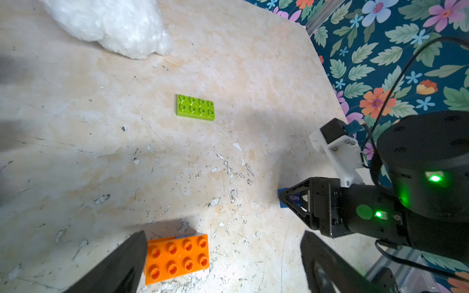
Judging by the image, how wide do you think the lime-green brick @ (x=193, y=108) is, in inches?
Just about 1.3 in.
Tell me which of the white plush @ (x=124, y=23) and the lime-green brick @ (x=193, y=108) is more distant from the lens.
The lime-green brick, by depth.
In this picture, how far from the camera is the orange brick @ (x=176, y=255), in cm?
It's roughly 16.9 cm from the lens.
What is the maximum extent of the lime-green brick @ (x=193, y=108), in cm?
Around 6.1 cm, longest side.
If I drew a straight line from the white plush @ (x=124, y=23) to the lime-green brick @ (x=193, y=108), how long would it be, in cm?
approx 12.4 cm
